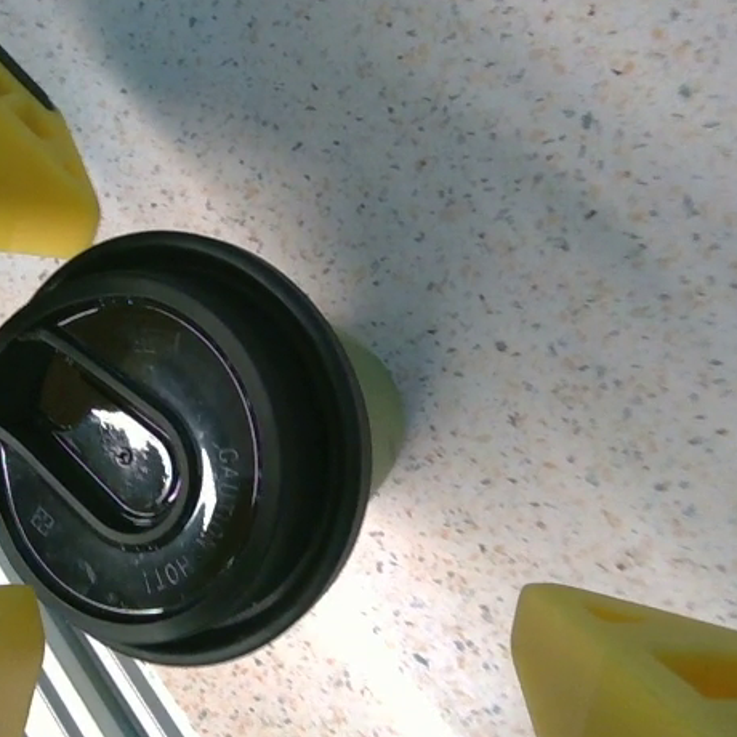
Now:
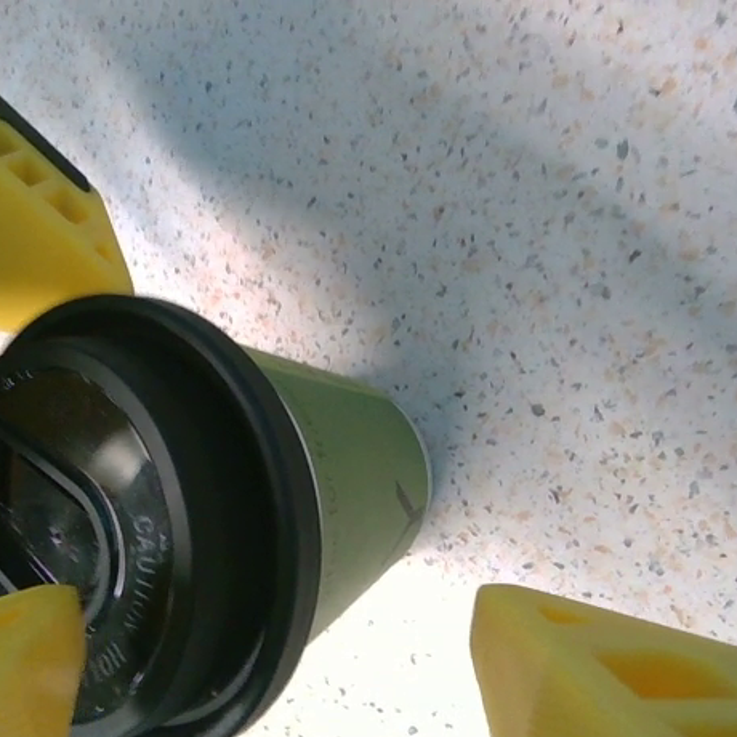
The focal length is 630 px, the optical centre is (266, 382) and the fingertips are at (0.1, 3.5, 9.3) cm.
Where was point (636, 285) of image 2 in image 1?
[591, 240]
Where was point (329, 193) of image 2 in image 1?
[315, 138]
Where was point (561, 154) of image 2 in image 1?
[533, 120]
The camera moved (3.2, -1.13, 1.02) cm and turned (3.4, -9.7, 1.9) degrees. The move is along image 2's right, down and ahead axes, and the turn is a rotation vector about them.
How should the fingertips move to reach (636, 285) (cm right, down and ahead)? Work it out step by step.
Same point in image 1: (591, 240)
Lens distortion: small
Without the rotation = (591, 240) rotated by (-3.4, 9.7, -1.9) degrees = (730, 252)
Parallax in x = 730 - 636 = 94 px
Pixels from centre = 730 - 266 = 464 px
Depth = (focal length * move right - pixels from centre * move ahead) / parallax = (630 * 3.2 - 464 * 1.02) / 94 = (2016 - 473.28) / 94 = 1542.72 / 94 = 16.4 cm
Right of the camera = (x - centre x) * depth / focal length = (636 - 266) * 16.4 / 630 = 9.6 cm
Down from the camera = (y - centre y) * depth / focal length = (285 - 382) * 16.4 / 630 = -2.5 cm
Offset = (right, down, depth) - fingertips = (9.6, -2.5, 16.4) - (0.1, 3.5, 9.3) = (9.5, -6.0, 7.1) cm
Would closing now pinch that exact spot? no
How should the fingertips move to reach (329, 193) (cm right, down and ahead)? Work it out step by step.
Same point in image 1: (315, 138)
Lens distortion: small
Without the rotation = (315, 138) rotated by (-3.4, 9.7, -1.9) degrees = (415, 171)
Parallax in x = 415 - 329 = 86 px
Pixels from centre = 415 - 266 = 149 px
Depth = (focal length * move right - pixels from centre * move ahead) / parallax = (630 * 3.2 - 149 * 1.02) / 86 = (2016 - 151.98) / 86 = 1864.02 / 86 = 21.7 cm
Right of the camera = (x - centre x) * depth / focal length = (329 - 266) * 21.7 / 630 = 2.2 cm
Down from the camera = (y - centre y) * depth / focal length = (193 - 382) * 21.7 / 630 = -6.5 cm
Offset = (right, down, depth) - fingertips = (2.2, -6.5, 21.7) - (0.1, 3.5, 9.3) = (2.1, -10.0, 12.4) cm
Would closing now pinch that exact spot? no
